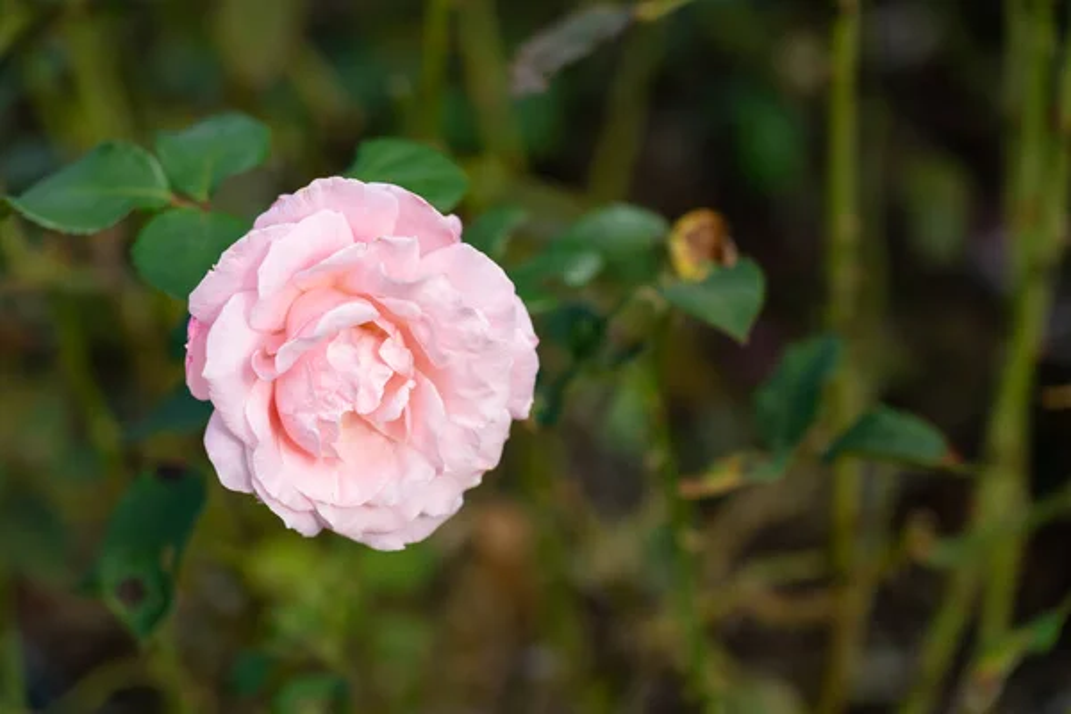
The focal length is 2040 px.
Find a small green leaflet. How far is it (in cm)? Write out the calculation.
Location: (149, 545)
Opposite edges: (124, 622), (174, 466)
Size in the image = √((174 - 124)² + (622 - 466)²) = 164 px
Actual size ≈ 4.5 cm
Depth = focal length × actual size / size in the image = 2040 × 4.5 / 164 = 56.0 cm
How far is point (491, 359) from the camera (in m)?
0.461
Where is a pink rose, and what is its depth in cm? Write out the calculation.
Location: (357, 361)
Opposite edges: (315, 182), (404, 543)
Size in the image = √((404 - 315)² + (543 - 182)²) = 372 px
Actual size ≈ 8.4 cm
Depth = focal length × actual size / size in the image = 2040 × 8.4 / 372 = 46.1 cm
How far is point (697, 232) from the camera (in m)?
0.555
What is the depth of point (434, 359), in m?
0.465
